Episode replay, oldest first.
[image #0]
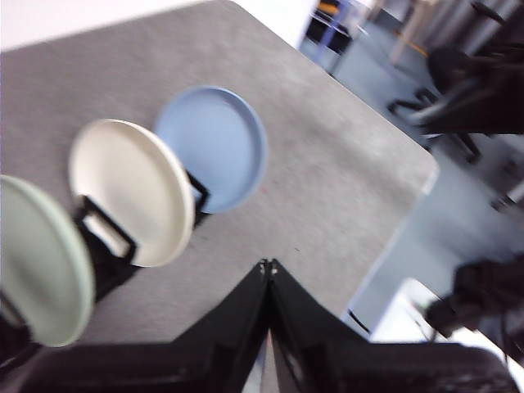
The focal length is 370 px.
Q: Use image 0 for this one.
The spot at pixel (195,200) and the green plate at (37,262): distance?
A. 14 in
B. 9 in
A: B
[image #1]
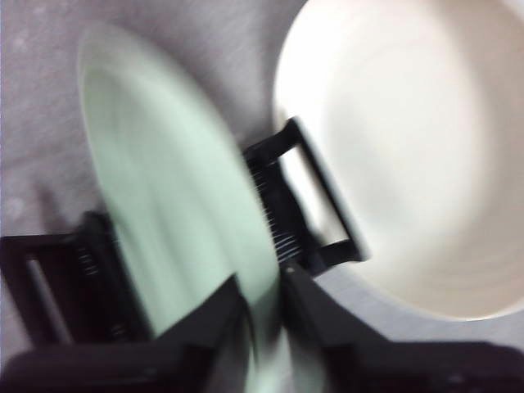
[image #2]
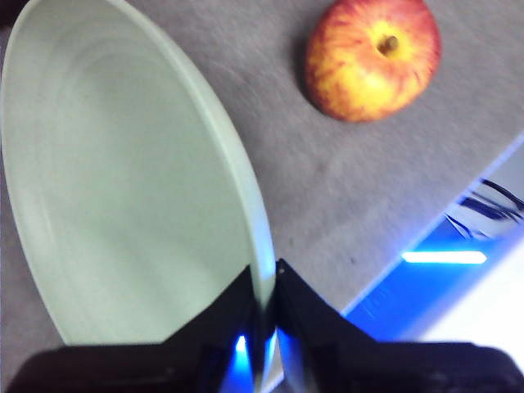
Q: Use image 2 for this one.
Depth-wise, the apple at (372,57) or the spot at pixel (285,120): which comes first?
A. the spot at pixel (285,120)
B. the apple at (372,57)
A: B
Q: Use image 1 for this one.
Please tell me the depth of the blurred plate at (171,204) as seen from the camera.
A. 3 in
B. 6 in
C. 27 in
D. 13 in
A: B
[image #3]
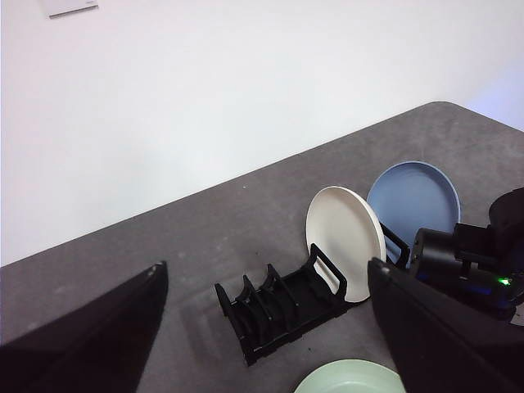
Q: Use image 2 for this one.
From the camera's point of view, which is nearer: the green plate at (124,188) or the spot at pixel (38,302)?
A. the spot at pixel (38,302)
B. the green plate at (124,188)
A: B
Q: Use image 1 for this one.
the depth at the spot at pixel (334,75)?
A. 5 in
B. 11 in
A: B
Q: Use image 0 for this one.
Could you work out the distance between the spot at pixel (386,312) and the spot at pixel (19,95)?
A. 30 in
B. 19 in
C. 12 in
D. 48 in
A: A
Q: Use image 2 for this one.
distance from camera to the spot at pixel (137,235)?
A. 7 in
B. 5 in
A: A
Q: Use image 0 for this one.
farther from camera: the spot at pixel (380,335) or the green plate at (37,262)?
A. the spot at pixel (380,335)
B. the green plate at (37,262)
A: A
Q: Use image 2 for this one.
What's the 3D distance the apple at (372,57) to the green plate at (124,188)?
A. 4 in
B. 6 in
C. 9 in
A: B
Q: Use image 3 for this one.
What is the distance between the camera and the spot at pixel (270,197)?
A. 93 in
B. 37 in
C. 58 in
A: B
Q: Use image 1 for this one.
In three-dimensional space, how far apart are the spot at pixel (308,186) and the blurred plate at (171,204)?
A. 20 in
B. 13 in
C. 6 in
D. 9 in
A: C
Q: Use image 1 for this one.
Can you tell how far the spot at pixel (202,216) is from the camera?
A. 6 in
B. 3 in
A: A
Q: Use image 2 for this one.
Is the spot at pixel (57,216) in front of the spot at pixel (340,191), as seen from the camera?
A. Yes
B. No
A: A
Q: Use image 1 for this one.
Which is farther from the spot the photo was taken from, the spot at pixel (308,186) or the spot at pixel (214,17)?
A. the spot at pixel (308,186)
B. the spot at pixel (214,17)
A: B
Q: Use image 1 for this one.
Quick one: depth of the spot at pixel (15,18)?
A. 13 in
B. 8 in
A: A
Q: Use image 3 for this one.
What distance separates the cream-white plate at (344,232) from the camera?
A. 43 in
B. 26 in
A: B
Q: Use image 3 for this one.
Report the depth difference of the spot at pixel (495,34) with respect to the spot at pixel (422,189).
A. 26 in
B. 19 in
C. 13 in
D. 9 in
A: B
